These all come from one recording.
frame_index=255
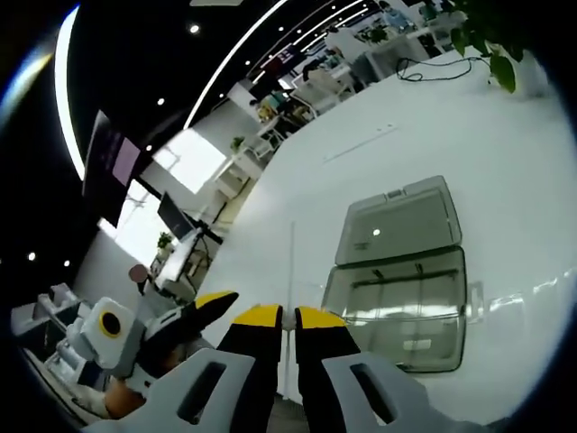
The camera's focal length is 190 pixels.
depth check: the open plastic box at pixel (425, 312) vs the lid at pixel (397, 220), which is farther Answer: The farther one is the lid.
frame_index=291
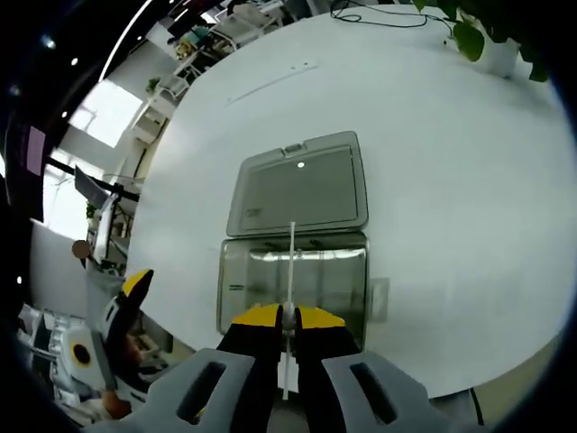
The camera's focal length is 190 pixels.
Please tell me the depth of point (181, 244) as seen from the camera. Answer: About 341 mm from the camera.
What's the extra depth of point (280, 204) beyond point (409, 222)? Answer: It's 49 mm farther away.
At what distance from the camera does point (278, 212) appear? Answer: I'd say 216 mm.
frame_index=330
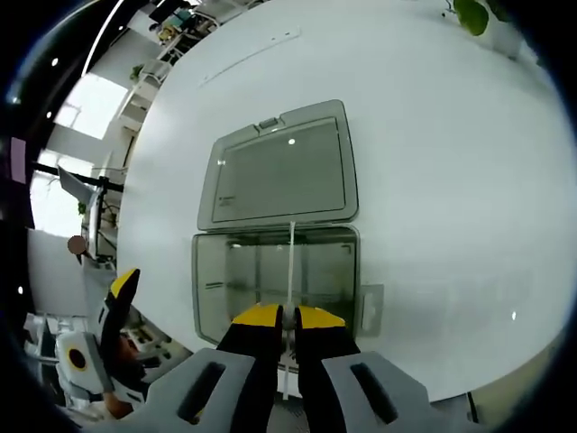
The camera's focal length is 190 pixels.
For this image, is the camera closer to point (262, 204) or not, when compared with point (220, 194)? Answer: Yes.
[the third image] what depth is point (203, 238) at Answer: Maybe 189 mm.
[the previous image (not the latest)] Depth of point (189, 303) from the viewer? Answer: 288 mm.
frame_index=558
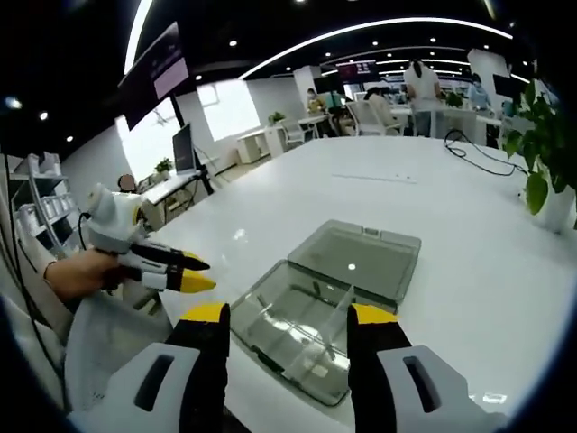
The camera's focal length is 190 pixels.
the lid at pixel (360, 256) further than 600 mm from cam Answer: No.
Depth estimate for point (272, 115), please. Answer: 3707 mm, roughly.
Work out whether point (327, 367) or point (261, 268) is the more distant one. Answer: Point (261, 268) is the farther one.
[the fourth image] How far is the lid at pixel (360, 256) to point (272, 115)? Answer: It comes to 4198 mm.
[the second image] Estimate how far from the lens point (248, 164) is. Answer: Around 261 mm.
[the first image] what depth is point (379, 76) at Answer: Maybe 1075 mm.
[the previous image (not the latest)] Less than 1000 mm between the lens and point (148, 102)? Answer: No.
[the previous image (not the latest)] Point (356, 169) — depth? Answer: That's 166 mm.
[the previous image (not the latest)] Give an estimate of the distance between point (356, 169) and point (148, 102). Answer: Straight line: 4687 mm.
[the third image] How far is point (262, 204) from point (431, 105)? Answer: The distance is about 210 mm.
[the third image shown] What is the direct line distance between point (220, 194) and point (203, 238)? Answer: My estimate is 50 mm.
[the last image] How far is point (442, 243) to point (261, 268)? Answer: Roughly 314 mm in a straight line.
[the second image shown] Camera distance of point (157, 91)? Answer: Close to 2175 mm.
